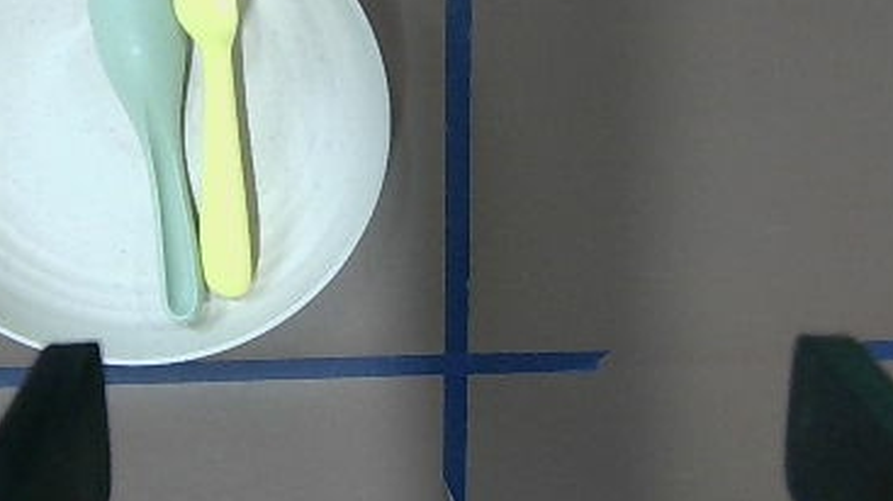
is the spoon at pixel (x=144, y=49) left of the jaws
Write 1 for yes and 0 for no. 1
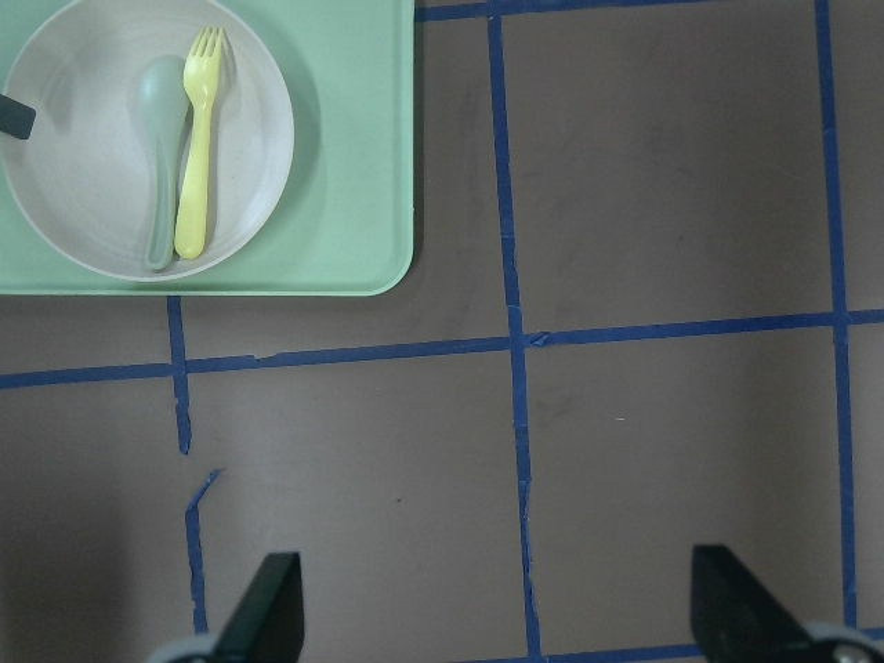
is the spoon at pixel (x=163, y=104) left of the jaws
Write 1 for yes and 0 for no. 1
